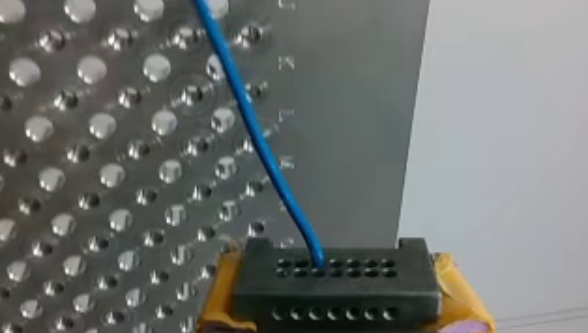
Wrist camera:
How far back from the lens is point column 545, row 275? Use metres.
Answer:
1.293 metres
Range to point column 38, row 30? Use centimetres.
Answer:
18.2 centimetres
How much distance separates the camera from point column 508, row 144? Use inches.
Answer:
42.7 inches
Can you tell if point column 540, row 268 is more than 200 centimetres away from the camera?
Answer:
no
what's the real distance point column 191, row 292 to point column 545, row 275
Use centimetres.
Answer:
124.3 centimetres
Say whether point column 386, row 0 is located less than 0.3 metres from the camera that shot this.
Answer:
yes
